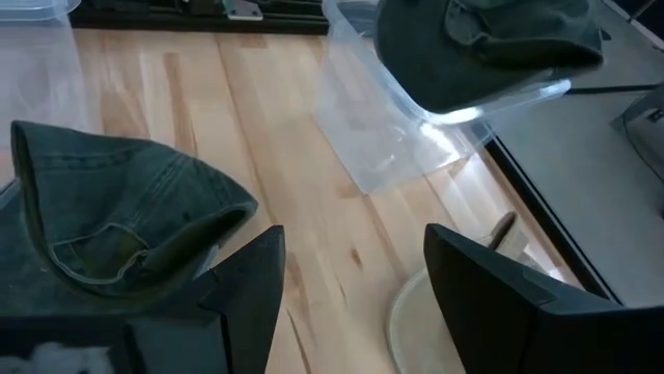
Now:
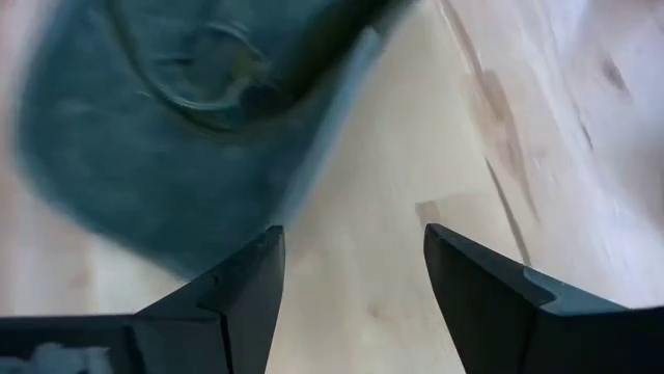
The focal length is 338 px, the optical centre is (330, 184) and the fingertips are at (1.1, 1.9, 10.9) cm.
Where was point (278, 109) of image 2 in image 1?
[153, 282]
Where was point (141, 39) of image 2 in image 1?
[50, 230]
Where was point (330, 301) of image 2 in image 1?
out of view
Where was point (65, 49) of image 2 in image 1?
out of view
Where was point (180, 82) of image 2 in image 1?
[75, 261]
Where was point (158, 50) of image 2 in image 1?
[61, 237]
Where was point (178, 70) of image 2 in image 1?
[75, 252]
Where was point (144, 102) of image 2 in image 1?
[42, 275]
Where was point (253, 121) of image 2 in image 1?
[132, 290]
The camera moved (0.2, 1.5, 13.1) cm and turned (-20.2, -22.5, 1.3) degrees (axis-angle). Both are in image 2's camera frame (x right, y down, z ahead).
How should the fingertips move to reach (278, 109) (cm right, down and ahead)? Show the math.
In image 1: (153, 282)
Lens distortion: small
Corrected for the turn = (153, 282) rotated by (20.2, 22.5, -1.3) degrees = (304, 157)
Parallax in y = 157 - 109 = 48 px
Pixels from centre = 157 - 184 = -27 px
Depth = (focal length × move down - pixels from centre × move ahead) / parallax = (338 × 1.5 - (-27) × 13.1) / 48 = (507 - (-353.7)) / 48 = 860.7 / 48 = 17.9 cm
Right of the camera = (x - centre x) × depth / focal length = (278 - 330) × 17.9 / 338 = -2.8 cm
Down from the camera = (y - centre y) × depth / focal length = (109 - 184) × 17.9 / 338 = -4.0 cm
Offset = (right, down, depth) - fingertips = (-2.8, -4.0, 17.9) - (1.1, 1.9, 10.9) = (-3.9, -5.9, 7.0) cm
Between the fingers? no
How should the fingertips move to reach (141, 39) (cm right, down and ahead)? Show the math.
In image 1: (50, 230)
Lens distortion: small
Corrected for the turn = (50, 230) rotated by (20.2, 22.5, -1.3) degrees = (224, 115)
Parallax in x = 224 - 141 = 83 px
Pixels from centre = 224 - 330 = -106 px
Depth = (focal length × move right - pixels from centre × move ahead) / parallax = (338 × 0.2 - (-106) × 13.1) / 83 = (67.6 - (-1388.6)) / 83 = 1456.2 / 83 = 17.5 cm
Right of the camera ≈ -9.9 cm
Down from the camera ≈ -7.6 cm
Offset = (right, down, depth) - fingertips = (-9.9, -7.6, 17.5) - (1.1, 1.9, 10.9) = (-11.0, -9.5, 6.6) cm
Between the fingers? no
